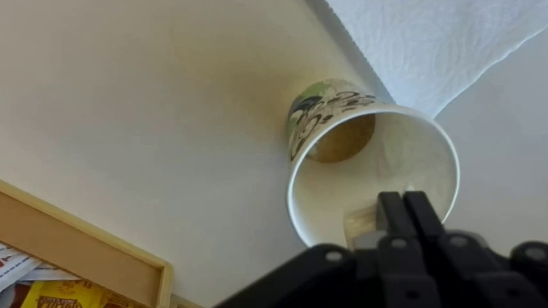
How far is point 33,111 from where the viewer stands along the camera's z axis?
0.319m

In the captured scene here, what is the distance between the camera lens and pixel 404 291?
96 millimetres

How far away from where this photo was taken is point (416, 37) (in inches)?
12.30

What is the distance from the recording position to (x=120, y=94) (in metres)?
0.318

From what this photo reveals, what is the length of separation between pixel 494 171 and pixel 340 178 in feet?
0.461

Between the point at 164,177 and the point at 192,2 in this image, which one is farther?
the point at 164,177

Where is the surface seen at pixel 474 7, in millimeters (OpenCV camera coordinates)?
(137, -100, 310)

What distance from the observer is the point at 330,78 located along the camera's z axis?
322 mm

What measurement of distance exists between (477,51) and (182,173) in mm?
228

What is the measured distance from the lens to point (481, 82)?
336 millimetres

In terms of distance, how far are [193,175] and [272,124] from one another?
0.226ft

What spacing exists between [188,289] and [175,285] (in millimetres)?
11

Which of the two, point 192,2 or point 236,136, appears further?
point 236,136

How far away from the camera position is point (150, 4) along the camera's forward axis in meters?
0.296

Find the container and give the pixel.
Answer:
(360,222)

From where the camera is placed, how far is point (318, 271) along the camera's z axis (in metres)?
0.112

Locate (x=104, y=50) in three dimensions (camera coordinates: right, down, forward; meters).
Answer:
(-0.105, -0.065, 0.305)

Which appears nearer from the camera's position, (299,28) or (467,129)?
(299,28)
